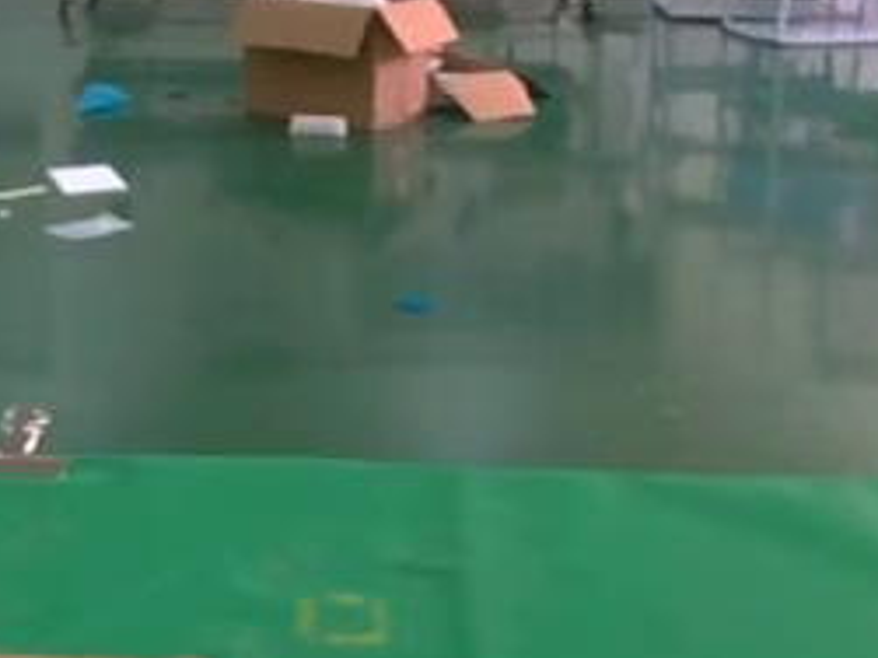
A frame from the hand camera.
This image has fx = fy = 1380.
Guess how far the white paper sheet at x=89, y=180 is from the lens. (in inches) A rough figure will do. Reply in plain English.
It's about 162 in away.
